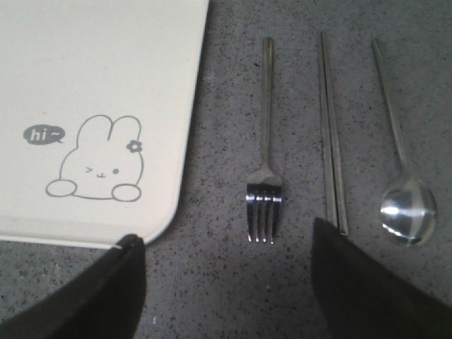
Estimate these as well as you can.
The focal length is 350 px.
Question: How far must the end effector move forward until its tips are level with the steel spoon?
A. 2.2 inches B. 3.2 inches C. 1.5 inches D. 4.6 inches
Answer: D

Question: lateral offset of the steel spoon from the gripper fingers?
A. right: 4.8 inches B. left: 4.8 inches
Answer: A

